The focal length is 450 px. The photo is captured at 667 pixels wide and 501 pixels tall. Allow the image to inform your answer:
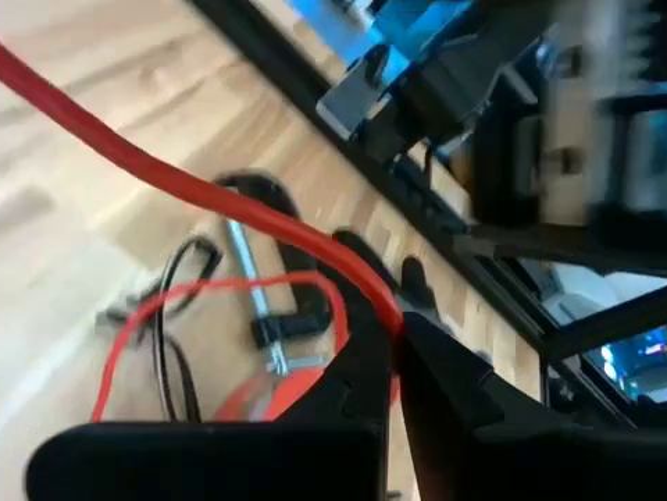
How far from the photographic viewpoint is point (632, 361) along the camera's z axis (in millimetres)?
2535

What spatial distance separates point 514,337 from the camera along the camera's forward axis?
588mm

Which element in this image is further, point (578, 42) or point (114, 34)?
point (114, 34)

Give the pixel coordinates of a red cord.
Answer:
(134, 157)

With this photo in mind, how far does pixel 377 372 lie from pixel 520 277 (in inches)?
24.58

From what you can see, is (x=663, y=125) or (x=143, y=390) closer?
(x=663, y=125)

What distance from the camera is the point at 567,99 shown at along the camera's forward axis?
0.312 ft

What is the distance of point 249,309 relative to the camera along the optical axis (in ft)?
1.099

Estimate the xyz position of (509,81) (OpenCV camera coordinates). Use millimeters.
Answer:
(304, -292, 773)

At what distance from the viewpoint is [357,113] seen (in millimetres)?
536

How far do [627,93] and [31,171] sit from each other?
31.0 centimetres

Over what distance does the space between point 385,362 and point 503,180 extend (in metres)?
0.070

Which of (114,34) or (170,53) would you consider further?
(170,53)

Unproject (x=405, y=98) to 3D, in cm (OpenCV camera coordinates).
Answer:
(7.3, -15.6, 46.0)

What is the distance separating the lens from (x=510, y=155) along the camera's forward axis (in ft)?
0.394

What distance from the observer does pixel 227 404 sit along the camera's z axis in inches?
11.04

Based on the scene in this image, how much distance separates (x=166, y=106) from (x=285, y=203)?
0.127m

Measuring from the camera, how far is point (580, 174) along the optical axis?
0.096m
